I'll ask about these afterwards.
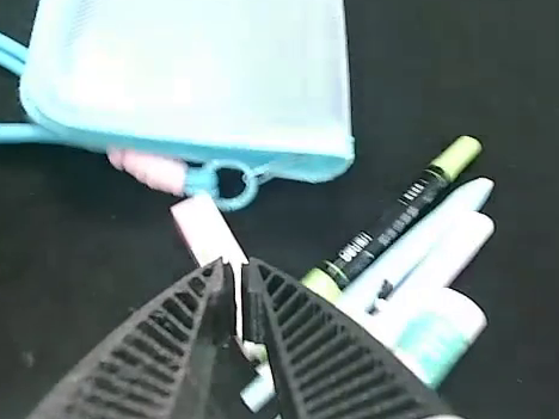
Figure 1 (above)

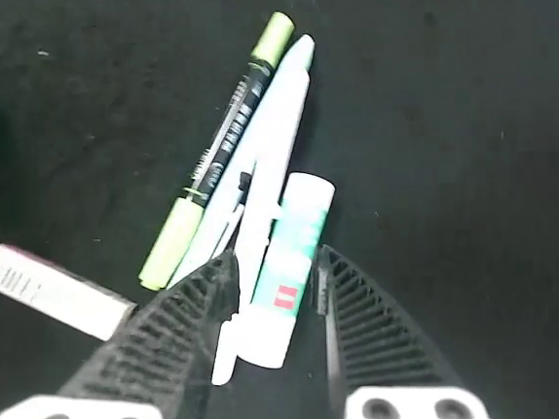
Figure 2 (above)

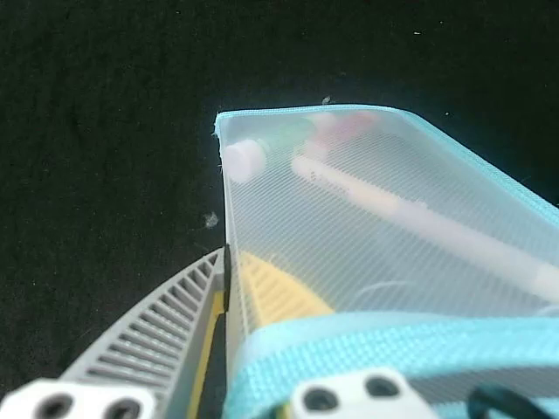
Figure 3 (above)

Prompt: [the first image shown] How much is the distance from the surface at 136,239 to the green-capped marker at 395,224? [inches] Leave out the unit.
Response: 4.1

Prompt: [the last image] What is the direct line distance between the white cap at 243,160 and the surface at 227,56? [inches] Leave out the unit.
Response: 3.0

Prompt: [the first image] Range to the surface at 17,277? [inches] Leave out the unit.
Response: 7.9

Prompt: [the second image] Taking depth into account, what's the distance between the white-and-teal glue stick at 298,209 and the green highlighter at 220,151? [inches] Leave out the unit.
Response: 1.7

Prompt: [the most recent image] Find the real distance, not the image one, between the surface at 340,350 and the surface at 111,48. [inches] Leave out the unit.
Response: 9.8

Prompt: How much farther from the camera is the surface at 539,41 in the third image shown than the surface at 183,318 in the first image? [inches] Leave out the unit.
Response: 6.3

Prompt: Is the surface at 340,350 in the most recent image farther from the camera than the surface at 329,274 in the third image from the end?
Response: no

